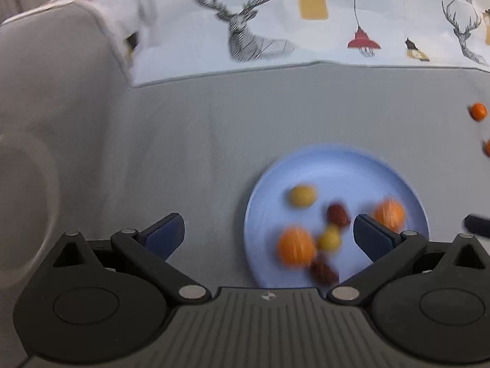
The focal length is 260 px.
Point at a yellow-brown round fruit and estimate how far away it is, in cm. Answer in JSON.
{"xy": [302, 195], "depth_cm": 26.3}
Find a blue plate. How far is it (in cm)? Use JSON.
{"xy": [349, 176], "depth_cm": 29.1}
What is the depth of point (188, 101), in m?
0.362
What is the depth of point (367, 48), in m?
0.479
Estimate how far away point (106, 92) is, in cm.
28.5
